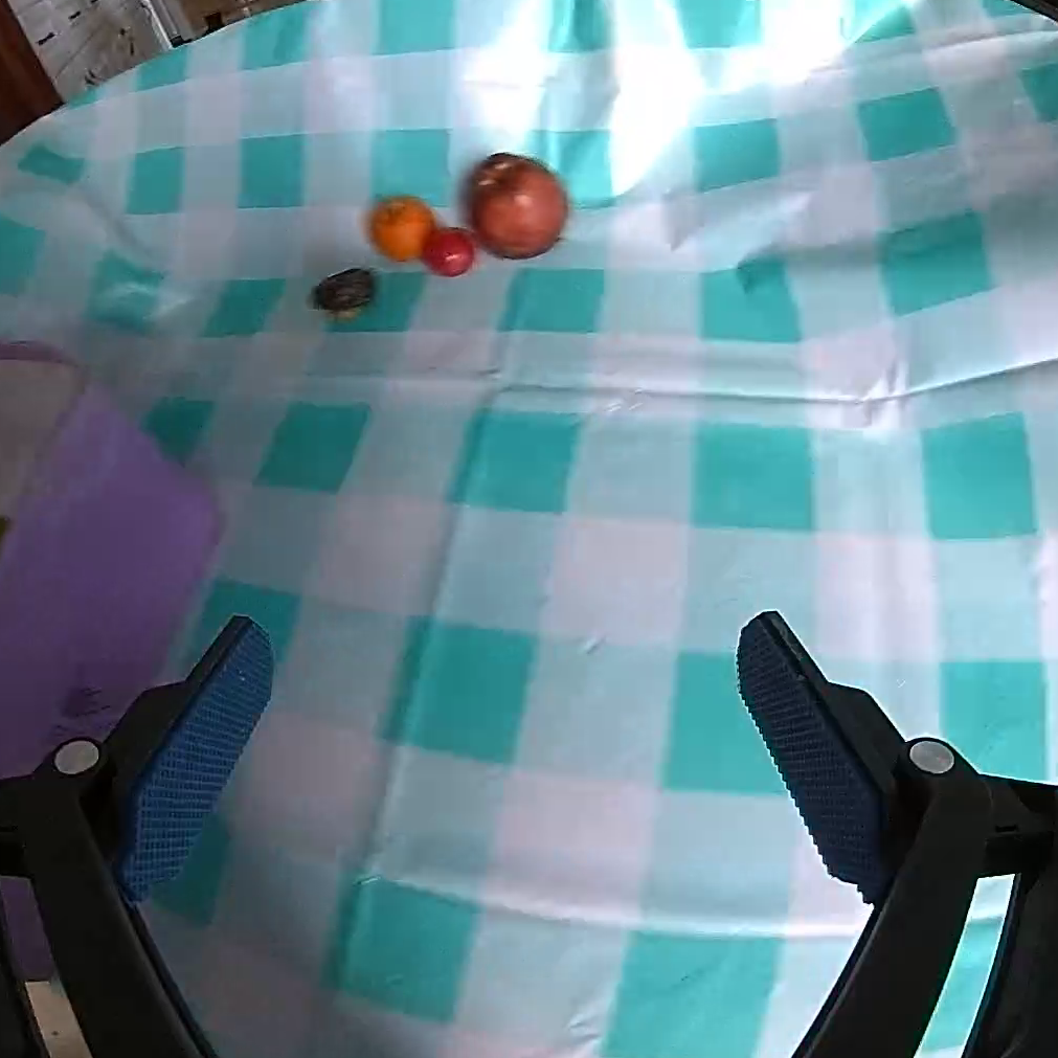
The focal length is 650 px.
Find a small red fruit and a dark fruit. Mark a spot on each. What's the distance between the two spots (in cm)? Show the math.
Small red fruit: at (448, 252), depth ≈ 38.4 cm
Dark fruit: at (343, 291), depth ≈ 38.1 cm
Gap across the image ≈ 6.9 cm
Depth gap = 38.4 - 38.1 = 0.3 cm
Straight-line distance = sqrt(gap across the image^2 + depth gap^2) = sqrt(6.9^2 + 0.3^2) = 6.9 cm
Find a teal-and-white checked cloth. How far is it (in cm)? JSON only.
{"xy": [714, 493], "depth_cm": 27.9}
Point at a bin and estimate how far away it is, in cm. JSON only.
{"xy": [84, 534], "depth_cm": 22.8}
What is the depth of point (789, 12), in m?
0.316
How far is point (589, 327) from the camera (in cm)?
35.0
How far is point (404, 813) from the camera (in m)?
0.224
